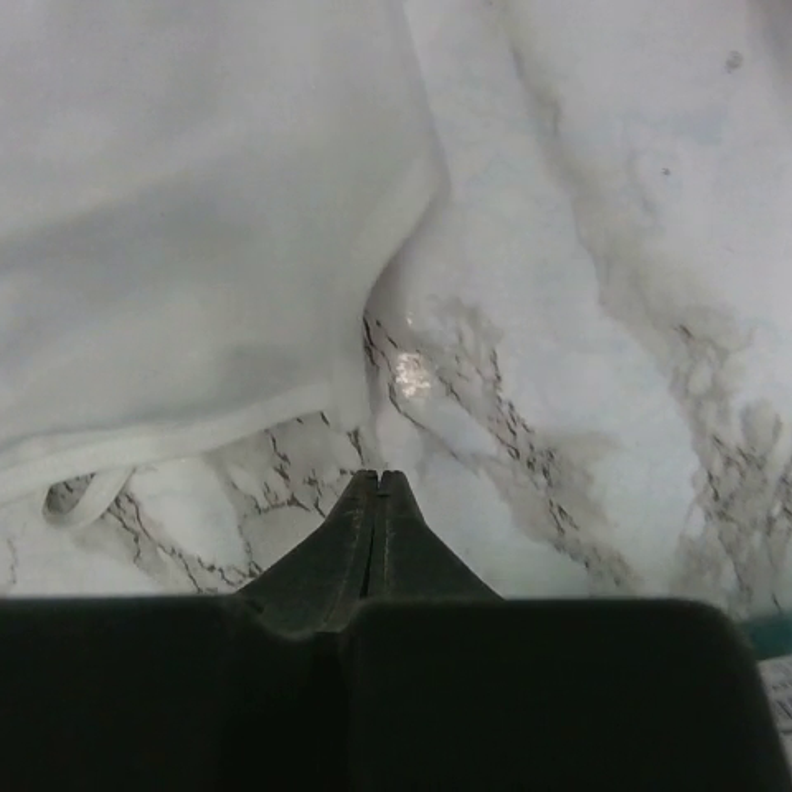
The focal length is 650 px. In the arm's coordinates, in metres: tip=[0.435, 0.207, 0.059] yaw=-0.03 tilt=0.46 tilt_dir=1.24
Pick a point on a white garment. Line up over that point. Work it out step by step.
White garment: at (147, 202)
Where the gripper would land: (365, 414)
Gap right in the picture ~ -0.049 m
Gap up in the picture ~ 0.060 m
Picture right, in the arm's axes = (cos(yaw), sin(yaw)) = (cos(-0.03), sin(-0.03)) = (1.000, -0.030)
Picture up, in the arm's axes = (-sin(yaw), cos(yaw)) = (0.030, 1.000)
Move = gap right * picture right + gap up * picture up = -0.049 * (1.000, -0.030) + 0.060 * (0.030, 1.000) = (-0.047, 0.061) m
Target = tip + move = (0.435, 0.207) + (-0.047, 0.061) = (0.388, 0.268) m
Length of the move = sqrt((-0.047)**2 + 0.061**2) = 0.077 m
Lined up to begin with (within 0.02 m)? 0.077 >= 0.02, so no
